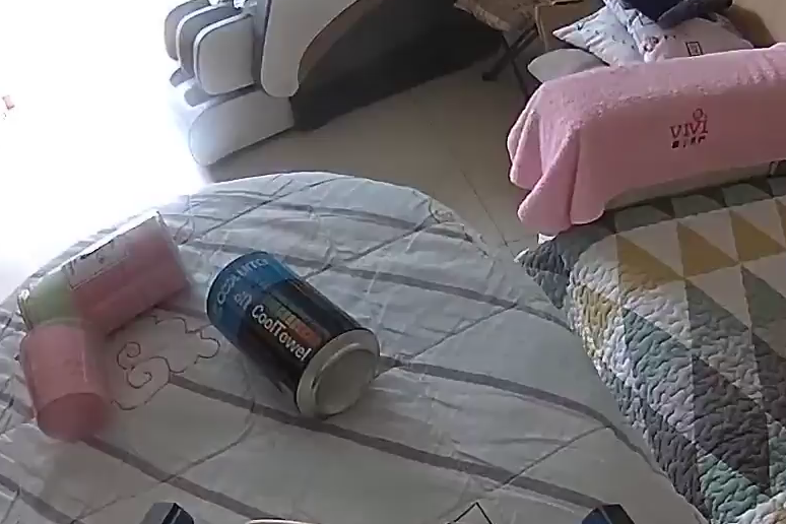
Query: Which half of the picture (right or left) would you mask so that the pink towel at (595, 136) disappears?
Result: Right
Query: Pulling the pink towel at (595, 136) to centre it in the picture: is the trailing edge its left or right side?
Result: Right
